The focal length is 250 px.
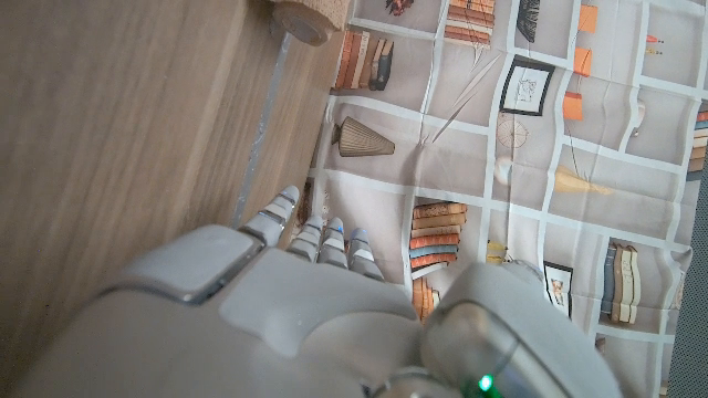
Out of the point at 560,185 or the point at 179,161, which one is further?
the point at 560,185

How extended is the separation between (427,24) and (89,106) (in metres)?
0.609

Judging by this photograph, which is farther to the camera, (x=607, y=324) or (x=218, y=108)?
(x=607, y=324)

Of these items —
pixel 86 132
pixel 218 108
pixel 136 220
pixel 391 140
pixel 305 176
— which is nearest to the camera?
pixel 86 132

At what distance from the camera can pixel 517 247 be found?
500 mm

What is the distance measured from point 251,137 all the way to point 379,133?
33.6 centimetres

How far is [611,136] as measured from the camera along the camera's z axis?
54.1cm

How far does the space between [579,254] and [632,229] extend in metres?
0.136

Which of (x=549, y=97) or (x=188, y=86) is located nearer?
(x=188, y=86)

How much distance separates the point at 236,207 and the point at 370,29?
1.603ft

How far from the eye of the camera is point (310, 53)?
330 millimetres

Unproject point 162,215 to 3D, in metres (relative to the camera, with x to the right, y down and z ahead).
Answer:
(-0.114, 0.004, 0.142)

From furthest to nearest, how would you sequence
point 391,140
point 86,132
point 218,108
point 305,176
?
point 391,140
point 305,176
point 218,108
point 86,132

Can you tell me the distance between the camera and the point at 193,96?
0.469ft

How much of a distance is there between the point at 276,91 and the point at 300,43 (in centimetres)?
7.9

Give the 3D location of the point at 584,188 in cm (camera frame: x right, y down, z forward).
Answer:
(49.3, -3.9, 53.7)

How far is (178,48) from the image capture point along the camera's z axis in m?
0.125

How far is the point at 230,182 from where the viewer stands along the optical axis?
8.19 inches

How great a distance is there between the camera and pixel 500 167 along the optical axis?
514 mm

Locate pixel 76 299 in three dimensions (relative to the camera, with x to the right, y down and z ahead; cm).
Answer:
(-12.1, 3.6, 10.6)

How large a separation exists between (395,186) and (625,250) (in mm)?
534

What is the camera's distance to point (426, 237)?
522 mm

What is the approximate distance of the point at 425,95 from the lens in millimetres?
523
